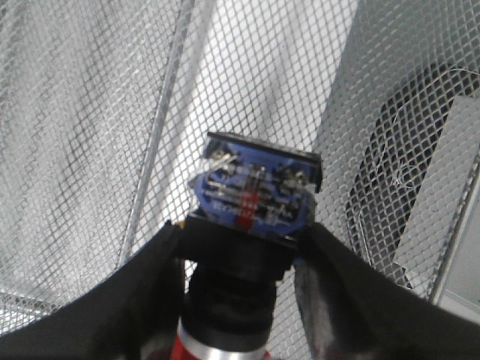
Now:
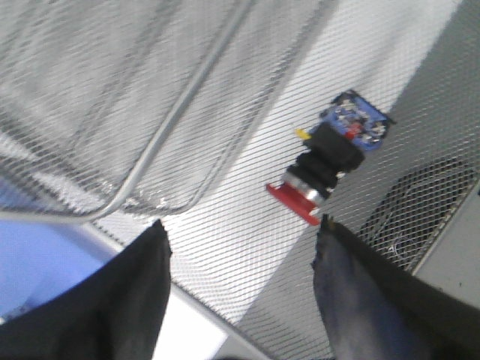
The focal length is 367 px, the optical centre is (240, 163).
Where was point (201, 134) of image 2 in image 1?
[98, 207]
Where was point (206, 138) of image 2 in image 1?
[107, 209]
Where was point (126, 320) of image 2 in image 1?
on the gripper
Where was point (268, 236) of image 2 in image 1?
hidden
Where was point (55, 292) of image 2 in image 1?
out of view
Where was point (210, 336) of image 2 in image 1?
out of view
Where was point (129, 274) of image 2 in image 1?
on the gripper
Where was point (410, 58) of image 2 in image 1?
[323, 14]
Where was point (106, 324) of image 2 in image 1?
on the gripper
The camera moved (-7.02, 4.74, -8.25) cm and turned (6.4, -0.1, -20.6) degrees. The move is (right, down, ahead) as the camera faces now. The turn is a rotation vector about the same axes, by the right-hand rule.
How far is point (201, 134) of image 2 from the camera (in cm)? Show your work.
In image 1: (98, 207)
Lens distortion: small
Corrected for the turn = (98, 207) rotated by (-6.4, 0.1, 20.6) degrees = (83, 195)
Disparity in x = 83 - 201 = -118 px
Pixels from centre = 83 - 240 = -157 px
Depth = (focal length · move right - pixels from centre · move ahead) / disparity = (367 · (-7.02) - (-157) · (-8.25)) / (-118) = (-2576.34 - 1295.25) / (-118) = -3871.59 / (-118) = 32.8 cm
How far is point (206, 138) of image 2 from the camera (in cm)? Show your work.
In image 1: (107, 209)
Lens distortion: small
Corrected for the turn = (107, 209) rotated by (-6.4, 0.1, 20.6) degrees = (91, 200)
Disparity in x = 91 - 206 = -115 px
Pixels from centre = 91 - 240 = -149 px
Depth = (focal length · move right - pixels from centre · move ahead) / disparity = (367 · (-7.02) - (-149) · (-8.25)) / (-115) = (-2576.34 - 1229.25) / (-115) = -3805.59 / (-115) = 33.1 cm
